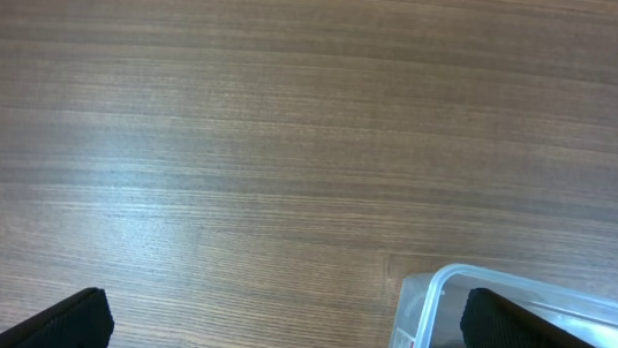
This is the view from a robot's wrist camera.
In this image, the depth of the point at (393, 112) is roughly 0.362 meters.
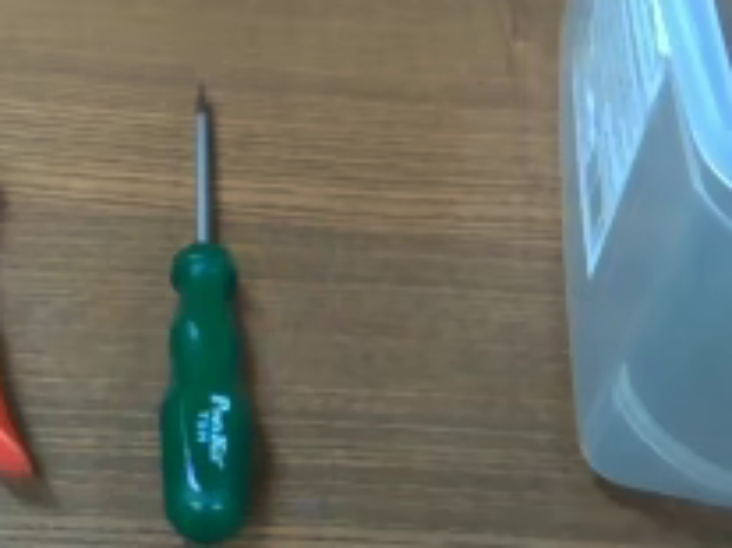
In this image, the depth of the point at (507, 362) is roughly 0.276 meters.
